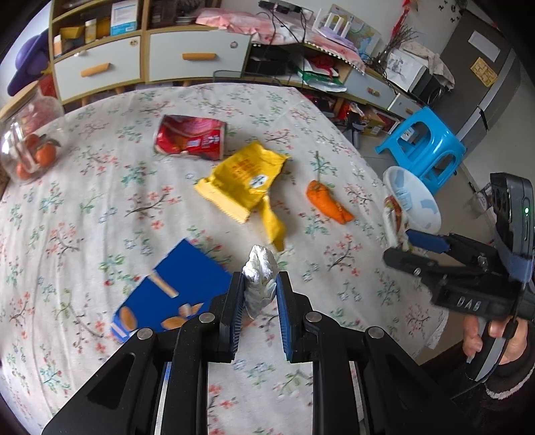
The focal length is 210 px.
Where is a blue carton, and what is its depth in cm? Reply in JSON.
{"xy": [174, 294], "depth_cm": 13.5}
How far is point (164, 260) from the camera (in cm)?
14.6
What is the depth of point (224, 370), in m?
0.132
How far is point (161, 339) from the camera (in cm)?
6.4
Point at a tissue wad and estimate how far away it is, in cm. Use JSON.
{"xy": [259, 277], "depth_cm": 11.3}
